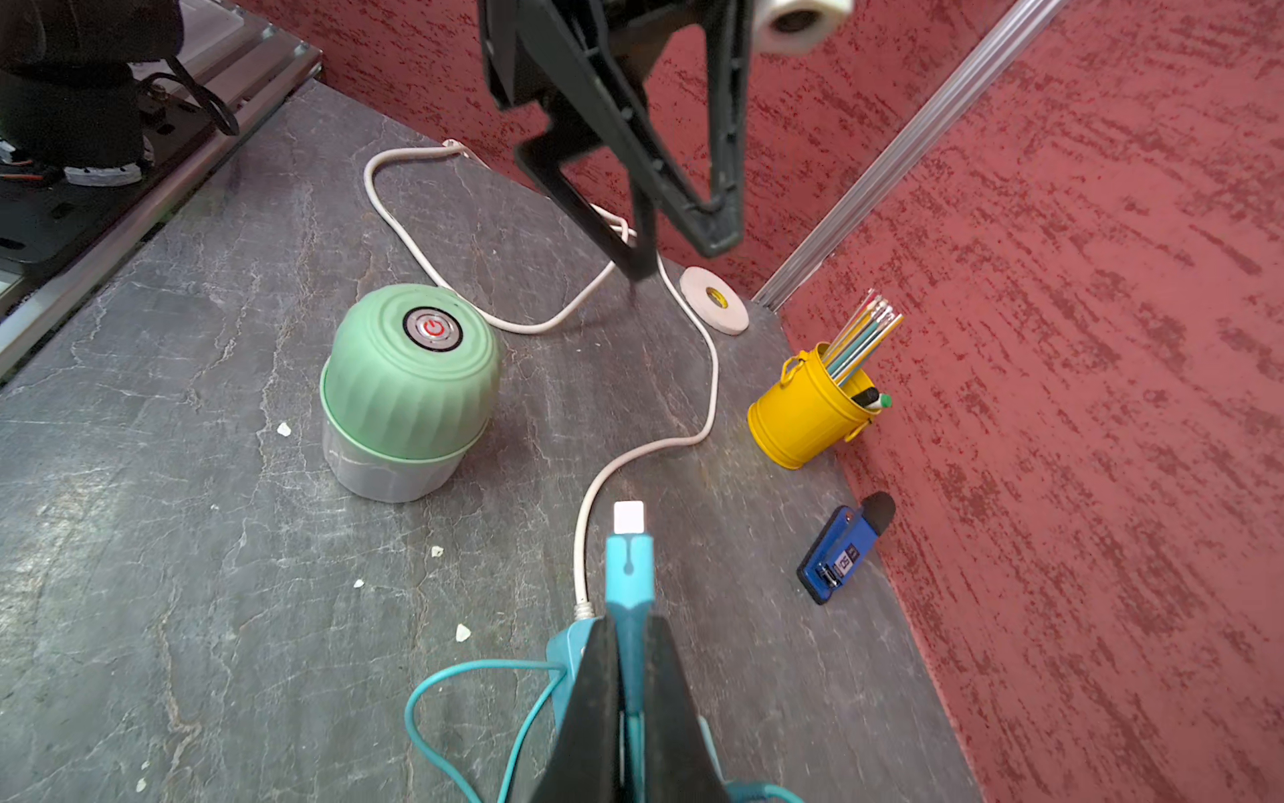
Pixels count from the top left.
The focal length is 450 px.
| depth of the meat grinder at pixel (x=410, y=375) (cm) | 22 |
| farther object (the teal charging plug at pixel (x=630, y=558) | the desk at pixel (x=174, y=558)) | desk |
| measured distance the meat grinder at pixel (x=410, y=375) to the teal charging plug at pixel (x=630, y=558) (cm) | 16 |
| the meat grinder at pixel (x=410, y=375) maximum length (cm) | 13 |
